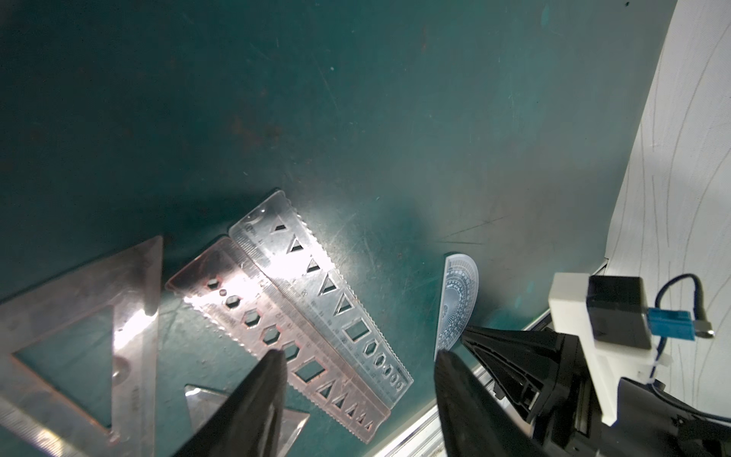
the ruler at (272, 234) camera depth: 12.7 centimetres
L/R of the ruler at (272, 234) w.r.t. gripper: Left
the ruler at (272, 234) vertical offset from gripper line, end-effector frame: Up: 2.5 centimetres
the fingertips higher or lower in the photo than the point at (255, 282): Lower
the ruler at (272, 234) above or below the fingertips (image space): Above
